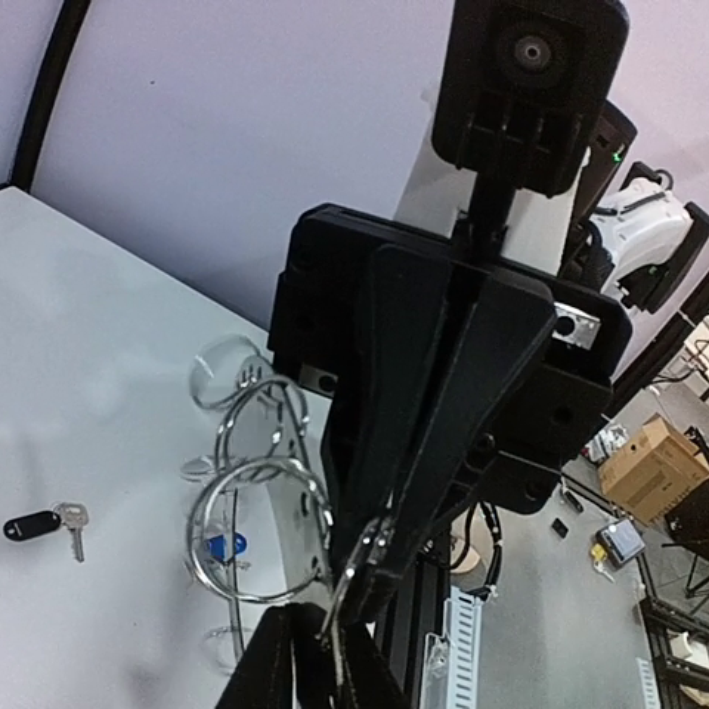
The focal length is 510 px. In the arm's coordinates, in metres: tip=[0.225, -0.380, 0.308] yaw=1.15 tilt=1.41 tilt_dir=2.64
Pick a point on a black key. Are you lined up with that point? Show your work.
Black key: pixel (27, 528)
Where the gripper would land if lowered vertically: (306, 625)
Offset right in the image ≈ -0.104 m
Offset up in the image ≈ 0.162 m
Image right, in the arm's axes = (cos(yaw), sin(yaw)) = (cos(1.15), sin(1.15)) = (0.408, 0.913)
Image up, in the arm's axes = (-sin(yaw), cos(yaw)) = (-0.913, 0.408)
Move = offset right · image right + offset up · image up = -0.104 · (0.408, 0.913) + 0.162 · (-0.913, 0.408) = (-0.190, -0.029) m
Target = tip + move = (0.225, -0.380) + (-0.190, -0.029) = (0.035, -0.409) m
Distance to move = √((-0.190)² + (-0.029)²) = 0.192 m
Lined up (within 0.02 m)? 0.192 ≥ 0.02, so no
